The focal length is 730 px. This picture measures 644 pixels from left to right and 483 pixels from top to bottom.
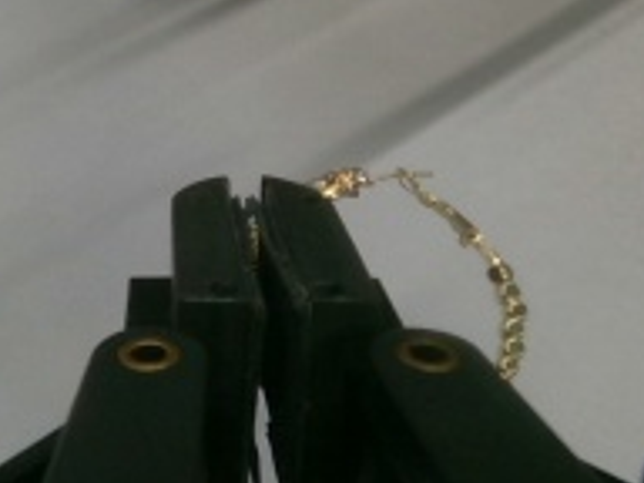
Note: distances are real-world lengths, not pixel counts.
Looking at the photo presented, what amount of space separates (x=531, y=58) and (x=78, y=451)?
22.0 centimetres

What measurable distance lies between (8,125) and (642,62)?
200mm

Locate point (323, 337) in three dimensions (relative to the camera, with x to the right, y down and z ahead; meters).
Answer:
(0.000, 0.010, 0.080)

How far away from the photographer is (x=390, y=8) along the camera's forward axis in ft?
0.807

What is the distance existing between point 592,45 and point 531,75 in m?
0.027

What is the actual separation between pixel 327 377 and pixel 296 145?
0.457 feet

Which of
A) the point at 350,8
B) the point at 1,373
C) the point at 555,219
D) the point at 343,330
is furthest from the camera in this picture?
the point at 350,8

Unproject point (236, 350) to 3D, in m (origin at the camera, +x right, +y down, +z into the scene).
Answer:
(-0.010, 0.012, 0.080)

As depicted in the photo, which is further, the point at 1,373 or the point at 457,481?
the point at 1,373

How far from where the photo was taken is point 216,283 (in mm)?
81

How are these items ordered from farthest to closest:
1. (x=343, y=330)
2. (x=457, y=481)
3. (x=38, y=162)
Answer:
(x=38, y=162)
(x=343, y=330)
(x=457, y=481)

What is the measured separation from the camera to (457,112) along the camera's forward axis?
0.230 m

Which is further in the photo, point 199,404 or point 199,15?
point 199,15

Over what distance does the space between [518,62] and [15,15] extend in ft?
0.528

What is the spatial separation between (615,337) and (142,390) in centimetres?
16.6

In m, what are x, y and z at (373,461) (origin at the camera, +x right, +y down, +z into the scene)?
(0.005, 0.023, 0.080)

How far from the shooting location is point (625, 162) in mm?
234

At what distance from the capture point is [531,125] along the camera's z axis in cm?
23.3

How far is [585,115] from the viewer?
23.9 cm

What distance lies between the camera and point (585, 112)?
24.0 centimetres

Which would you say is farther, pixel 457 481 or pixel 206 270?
pixel 206 270

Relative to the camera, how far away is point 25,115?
0.655ft

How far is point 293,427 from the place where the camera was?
0.085m
